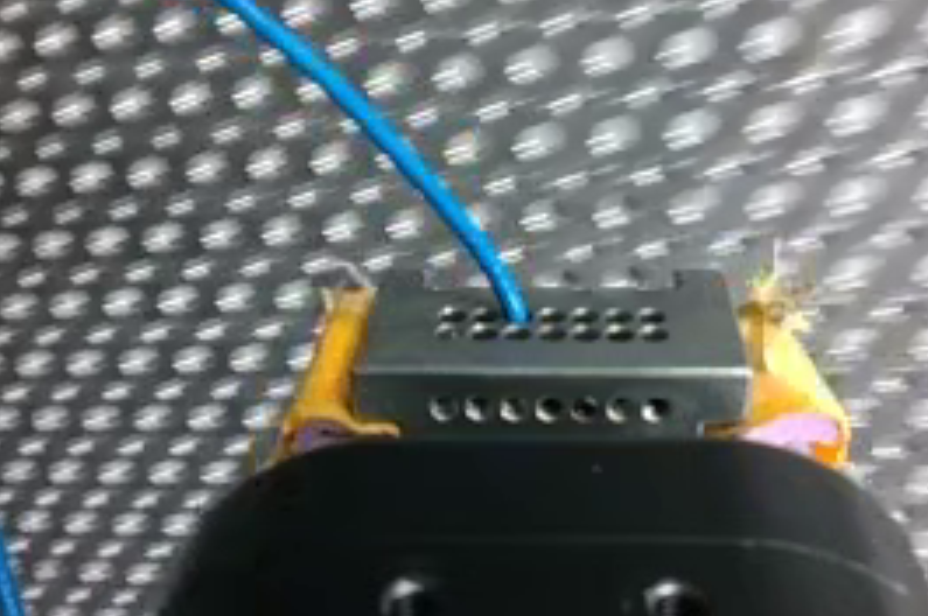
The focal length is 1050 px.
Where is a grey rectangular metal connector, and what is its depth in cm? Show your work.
Location: (625, 365)
Edge pixels: (362, 353), (744, 353)
Size in the image = 744 − 362 = 382 px
Actual size ≈ 4.3 cm
Depth = focal length × actual size ÷ size in the image = 1050 × 4.3 ÷ 382 = 11.8 cm
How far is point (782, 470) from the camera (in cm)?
8.4
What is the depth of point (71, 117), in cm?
31.1
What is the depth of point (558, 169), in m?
0.280
